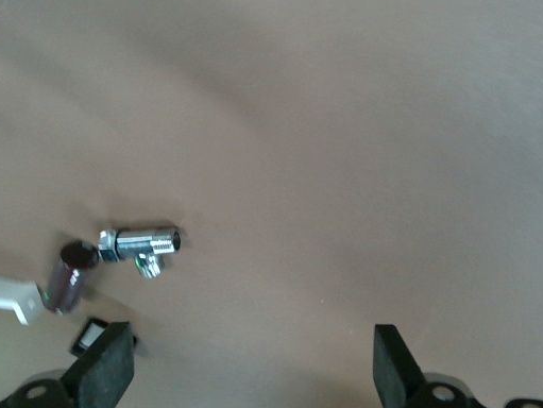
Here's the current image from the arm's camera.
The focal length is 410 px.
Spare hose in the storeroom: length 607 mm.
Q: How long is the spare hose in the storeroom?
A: 607 mm
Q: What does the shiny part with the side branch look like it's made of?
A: It looks like chromed or polished metal.
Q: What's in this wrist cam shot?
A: A plain beige-grey surface with a shiny metal fitting, a dark capped cylinder, a white piece and a small black item near the left, plus black gripper fingers at the bottom.
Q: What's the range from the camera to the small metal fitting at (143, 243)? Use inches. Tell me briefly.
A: Measured from the camera, the small metal fitting at (143, 243) is 12.2 in away.
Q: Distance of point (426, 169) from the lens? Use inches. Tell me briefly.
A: The distance from the camera to point (426, 169) is 10.5 in.
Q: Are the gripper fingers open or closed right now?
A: Open, spread apart
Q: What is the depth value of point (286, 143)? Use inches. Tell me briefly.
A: Looking through the camera, point (286, 143) is about 10.6 in away.
